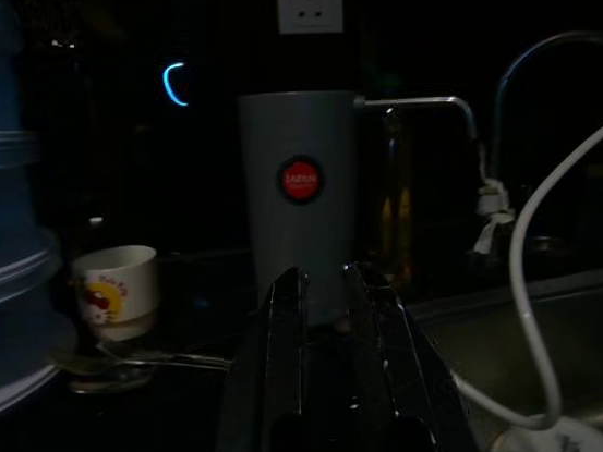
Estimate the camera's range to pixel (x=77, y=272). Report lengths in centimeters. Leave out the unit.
43.6
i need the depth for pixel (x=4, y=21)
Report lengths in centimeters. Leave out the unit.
34.8
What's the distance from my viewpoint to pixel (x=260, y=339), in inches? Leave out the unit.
3.1
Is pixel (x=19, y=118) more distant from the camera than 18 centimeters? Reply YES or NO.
YES
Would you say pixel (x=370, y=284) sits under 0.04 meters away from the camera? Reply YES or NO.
NO
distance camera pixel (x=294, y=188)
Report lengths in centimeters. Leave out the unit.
42.6
